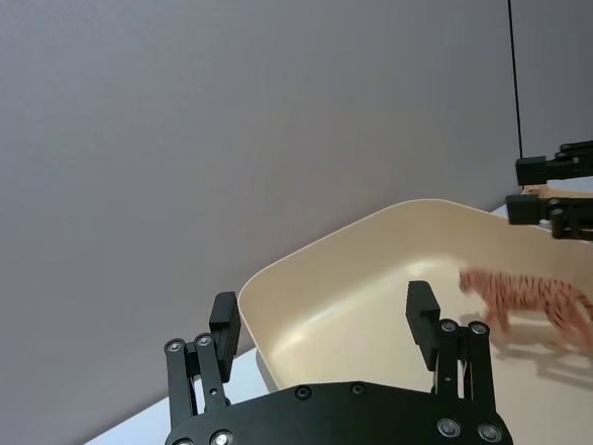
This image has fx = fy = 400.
(1) Using depth, how far is the orange striped tiger toy at pixel column 529, row 305 from the spot at pixel column 566, row 25, in m? Leave out the unit.
Solution: 0.433
(2) How much distance separates the camera from the spot at pixel column 338, row 146, in m? Leave out the unit.
Solution: 0.413
(3) Report the depth value at the orange striped tiger toy at pixel column 529, row 305. (in m) Leave out the unit.
Solution: 0.326
(4) Let me know the depth of the spot at pixel column 355, row 167. (in m) Leave out the unit.
Solution: 0.428
(5) Between the spot at pixel column 381, row 174 and the spot at pixel column 566, row 25, which is nearer the lens?
Solution: spot at pixel column 381, row 174
(6) is the spot at pixel column 152, row 289 closer than 0.2 meters to the camera
Solution: No.
(7) Order the spot at pixel column 14, row 17 and the spot at pixel column 33, row 318 by distance to the camera: which is closest?
Solution: spot at pixel column 14, row 17
